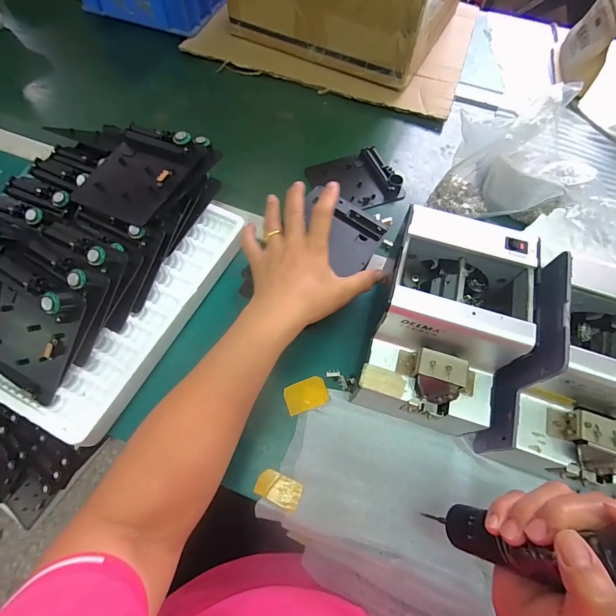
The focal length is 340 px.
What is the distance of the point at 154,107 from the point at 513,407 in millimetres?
706

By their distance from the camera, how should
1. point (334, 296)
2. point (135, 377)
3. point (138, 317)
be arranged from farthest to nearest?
point (138, 317) → point (135, 377) → point (334, 296)

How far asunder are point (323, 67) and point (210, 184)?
14.49 inches

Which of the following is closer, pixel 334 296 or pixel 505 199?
pixel 334 296

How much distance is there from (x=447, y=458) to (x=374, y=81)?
633 mm

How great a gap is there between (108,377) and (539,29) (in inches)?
43.80

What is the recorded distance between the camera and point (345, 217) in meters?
0.43

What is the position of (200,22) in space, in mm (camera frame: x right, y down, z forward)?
(-218, -581, 701)

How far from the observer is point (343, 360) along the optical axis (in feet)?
1.34

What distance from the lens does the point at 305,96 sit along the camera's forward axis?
0.63 m

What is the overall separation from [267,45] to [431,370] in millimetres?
701

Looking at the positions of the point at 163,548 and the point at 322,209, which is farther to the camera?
the point at 322,209

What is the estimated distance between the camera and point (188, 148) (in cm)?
41.0

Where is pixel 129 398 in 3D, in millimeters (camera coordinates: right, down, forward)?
(-197, 100, 381)

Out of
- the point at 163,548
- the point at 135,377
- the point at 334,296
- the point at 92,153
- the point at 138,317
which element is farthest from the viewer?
the point at 92,153

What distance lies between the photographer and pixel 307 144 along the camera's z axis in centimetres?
59.0

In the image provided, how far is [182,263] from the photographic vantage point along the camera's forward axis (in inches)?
17.78

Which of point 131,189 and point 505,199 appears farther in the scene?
point 505,199

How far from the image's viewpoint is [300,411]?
0.39 meters

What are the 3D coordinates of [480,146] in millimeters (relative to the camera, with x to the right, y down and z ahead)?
(242, -226, 483)

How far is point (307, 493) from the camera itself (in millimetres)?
357

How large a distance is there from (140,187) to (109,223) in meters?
0.06

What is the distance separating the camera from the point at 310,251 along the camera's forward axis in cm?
34.0
